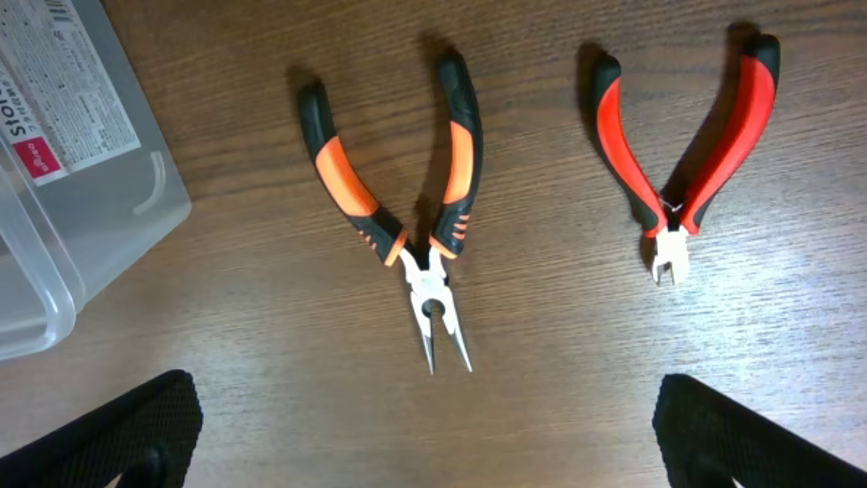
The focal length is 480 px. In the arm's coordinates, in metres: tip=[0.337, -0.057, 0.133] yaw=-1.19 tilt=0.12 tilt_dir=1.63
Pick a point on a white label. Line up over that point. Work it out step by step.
White label: pixel (22, 24)
Spot straight below the gripper: (459, 193)
Offset right in the image ≈ -0.157 m
Offset up in the image ≈ 0.069 m
Image right, in the arm's axes = (cos(yaw), sin(yaw)) = (cos(-1.19), sin(-1.19)) = (0.372, -0.928)
Image up, in the arm's axes = (-sin(yaw), cos(yaw)) = (0.928, 0.372)
Move = offset right × image right + offset up × image up = -0.157 × (0.372, -0.928) + 0.069 × (0.928, 0.372) = (0.006, 0.171) m
Target = tip + move = (0.337, -0.057) + (0.006, 0.171) = (0.343, 0.114) m
Length of the move = √(0.006² + 0.171²) = 0.171 m
Lined up already (within 0.02 m)? 0.171 ≥ 0.02, so no
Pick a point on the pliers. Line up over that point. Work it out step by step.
Pliers: pixel (377, 224)
Spot straight below the gripper: (459, 193)
Offset right in the image ≈ -0.038 m
Offset up in the image ≈ -0.018 m
Image right, in the arm's axes = (cos(yaw), sin(yaw)) = (cos(-1.19), sin(-1.19)) = (0.372, -0.928)
Image up, in the arm's axes = (-sin(yaw), cos(yaw)) = (0.928, 0.372)
Move = offset right × image right + offset up × image up = -0.038 × (0.372, -0.928) + (-0.018) × (0.928, 0.372) = (-0.031, 0.029) m
Target = tip + move = (0.337, -0.057) + (-0.031, 0.029) = (0.306, -0.028) m
Length of the move = √((-0.031)² + 0.029²) = 0.042 m
Lined up already (within 0.02 m)? 0.042 ≥ 0.02, so no
